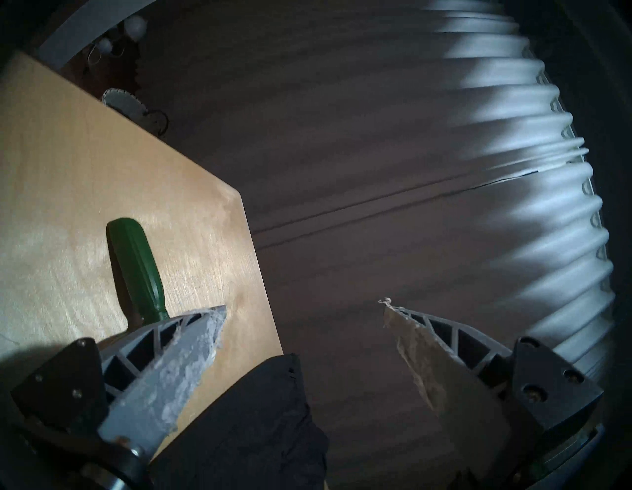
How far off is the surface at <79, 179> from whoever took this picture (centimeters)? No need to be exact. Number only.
17
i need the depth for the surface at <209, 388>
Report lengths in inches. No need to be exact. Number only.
11
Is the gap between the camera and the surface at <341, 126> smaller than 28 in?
no
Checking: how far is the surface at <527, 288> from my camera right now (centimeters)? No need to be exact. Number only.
118
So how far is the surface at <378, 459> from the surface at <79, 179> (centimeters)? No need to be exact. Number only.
168
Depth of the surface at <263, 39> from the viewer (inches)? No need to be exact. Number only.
51
